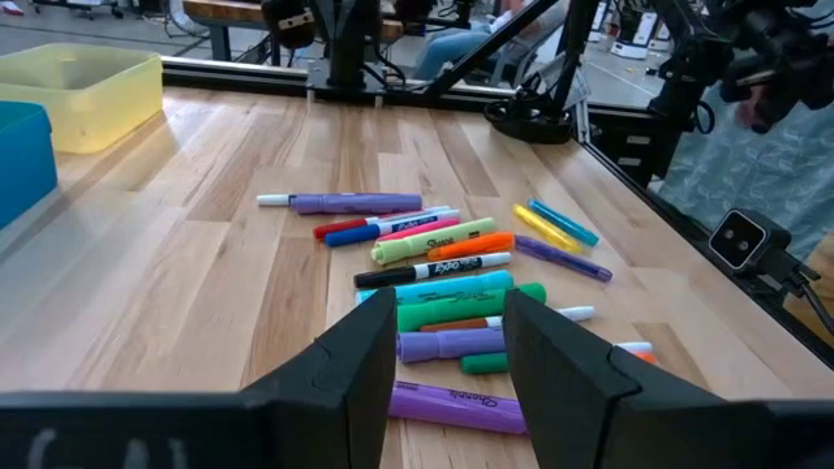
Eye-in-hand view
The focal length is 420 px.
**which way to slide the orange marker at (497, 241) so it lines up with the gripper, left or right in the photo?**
left

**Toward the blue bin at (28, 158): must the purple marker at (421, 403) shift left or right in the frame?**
left

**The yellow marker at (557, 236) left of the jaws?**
no

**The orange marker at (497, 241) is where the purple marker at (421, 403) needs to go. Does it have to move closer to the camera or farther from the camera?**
farther

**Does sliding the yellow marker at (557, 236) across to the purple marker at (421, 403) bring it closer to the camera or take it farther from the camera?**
closer

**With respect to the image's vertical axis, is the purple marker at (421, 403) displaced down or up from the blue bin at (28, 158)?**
down

